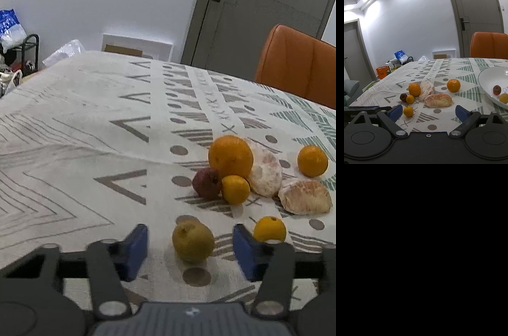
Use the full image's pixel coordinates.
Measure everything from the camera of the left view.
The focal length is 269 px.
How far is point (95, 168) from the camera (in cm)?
21.6
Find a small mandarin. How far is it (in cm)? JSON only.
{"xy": [236, 190], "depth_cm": 22.0}
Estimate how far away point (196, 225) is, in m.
0.154
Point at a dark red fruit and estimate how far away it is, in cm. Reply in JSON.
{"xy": [207, 182], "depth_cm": 21.7}
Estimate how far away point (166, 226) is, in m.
0.188
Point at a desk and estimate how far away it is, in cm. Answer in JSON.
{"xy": [50, 142], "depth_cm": 22.6}
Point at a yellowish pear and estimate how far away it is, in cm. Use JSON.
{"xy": [192, 240], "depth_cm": 14.9}
